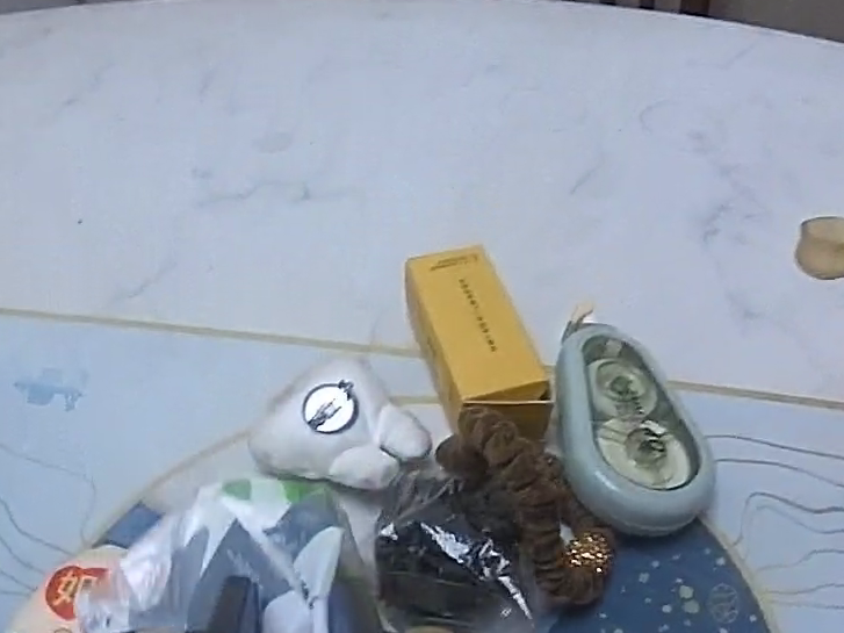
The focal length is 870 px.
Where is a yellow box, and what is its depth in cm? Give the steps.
Position in the image: (475, 335)
Opposite edges: (429, 366), (524, 329)
Apparent span = √((524 − 429)² + (366 − 329)²) = 102 px
Actual span ≈ 3.5 cm
Depth = focal length × actual span ÷ apparent span = 870 × 3.5 ÷ 102 = 29.9 cm
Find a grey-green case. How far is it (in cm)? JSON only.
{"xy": [635, 445], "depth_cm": 26.5}
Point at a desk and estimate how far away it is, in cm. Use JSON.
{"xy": [200, 137], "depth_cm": 45.8}
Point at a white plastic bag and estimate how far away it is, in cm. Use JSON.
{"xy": [235, 544], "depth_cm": 15.1}
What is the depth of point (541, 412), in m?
0.277
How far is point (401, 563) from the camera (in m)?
0.244
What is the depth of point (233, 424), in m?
0.327
